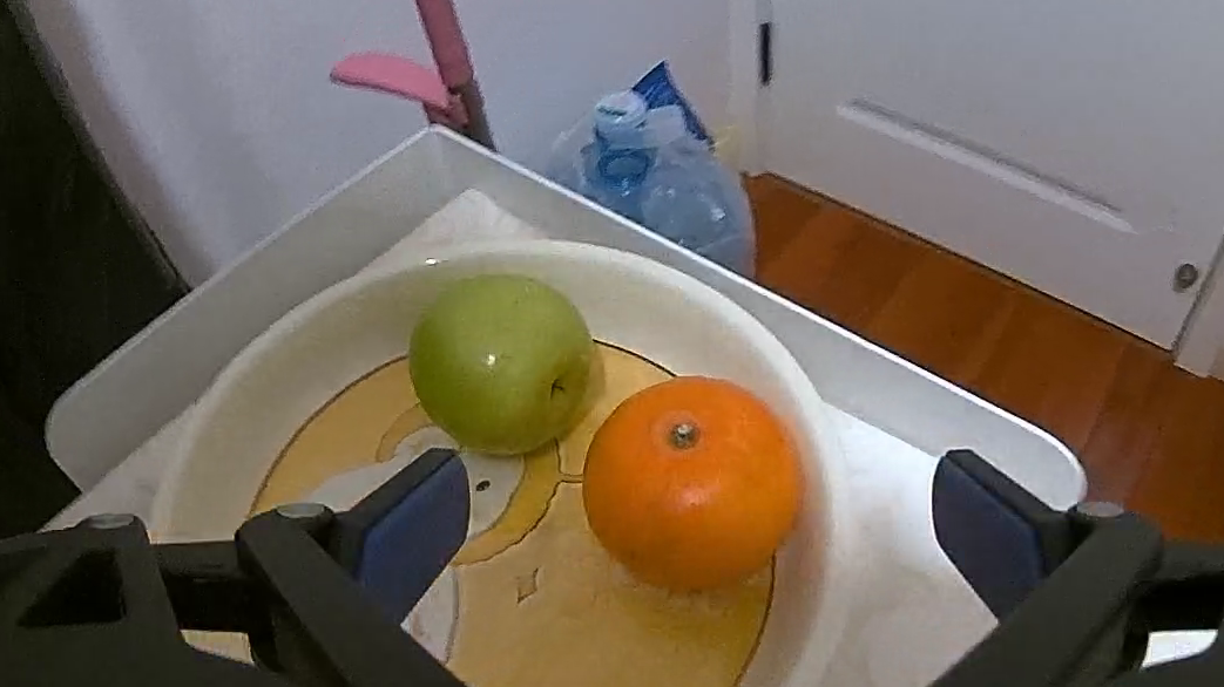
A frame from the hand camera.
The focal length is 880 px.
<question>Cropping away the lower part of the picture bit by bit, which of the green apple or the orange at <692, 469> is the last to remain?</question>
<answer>the green apple</answer>
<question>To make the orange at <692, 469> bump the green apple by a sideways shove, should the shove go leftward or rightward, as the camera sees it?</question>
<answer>leftward</answer>
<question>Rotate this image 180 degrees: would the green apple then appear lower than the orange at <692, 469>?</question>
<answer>yes</answer>
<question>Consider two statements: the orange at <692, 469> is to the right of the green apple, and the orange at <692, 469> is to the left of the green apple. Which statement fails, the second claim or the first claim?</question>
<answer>the second claim</answer>
